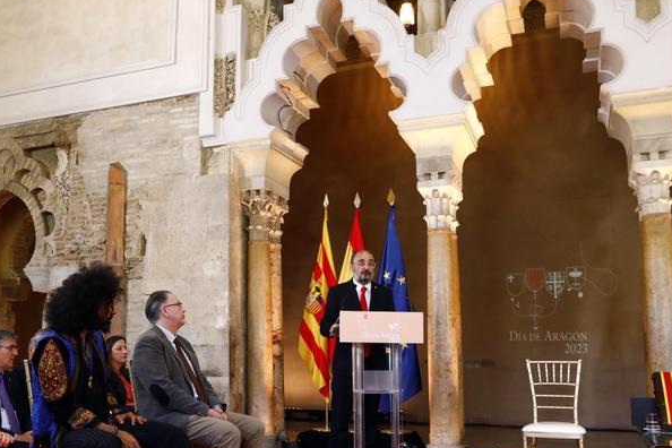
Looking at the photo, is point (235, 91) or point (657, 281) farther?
point (235, 91)

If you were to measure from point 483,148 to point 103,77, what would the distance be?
473cm

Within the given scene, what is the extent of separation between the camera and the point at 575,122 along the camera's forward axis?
943cm

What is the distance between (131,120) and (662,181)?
466 cm

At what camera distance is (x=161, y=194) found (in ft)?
23.0

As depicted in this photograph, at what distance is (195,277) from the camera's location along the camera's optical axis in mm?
6724

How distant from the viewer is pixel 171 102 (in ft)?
23.5

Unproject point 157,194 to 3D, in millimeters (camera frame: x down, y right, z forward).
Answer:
(-275, -1664, 7014)

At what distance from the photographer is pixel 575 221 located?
30.2 ft

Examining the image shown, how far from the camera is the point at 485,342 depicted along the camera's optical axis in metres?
9.27

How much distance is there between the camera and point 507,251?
9.39 metres

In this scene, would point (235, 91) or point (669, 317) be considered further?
point (235, 91)

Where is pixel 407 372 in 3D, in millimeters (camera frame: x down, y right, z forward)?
(1158, 550, 5896)

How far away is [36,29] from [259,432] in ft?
18.6

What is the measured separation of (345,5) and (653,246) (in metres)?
3.20

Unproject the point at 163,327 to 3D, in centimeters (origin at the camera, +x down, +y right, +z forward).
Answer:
(55, -92, 398)

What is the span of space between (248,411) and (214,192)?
1.97 m

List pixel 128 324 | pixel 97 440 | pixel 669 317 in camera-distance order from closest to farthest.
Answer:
pixel 97 440 → pixel 669 317 → pixel 128 324

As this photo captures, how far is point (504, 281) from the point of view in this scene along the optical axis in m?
9.33

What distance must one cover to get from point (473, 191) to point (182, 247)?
166 inches

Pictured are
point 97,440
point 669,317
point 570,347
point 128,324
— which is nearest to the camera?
point 97,440

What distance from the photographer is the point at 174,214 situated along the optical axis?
6918mm

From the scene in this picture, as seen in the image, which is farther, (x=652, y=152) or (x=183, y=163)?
(x=183, y=163)
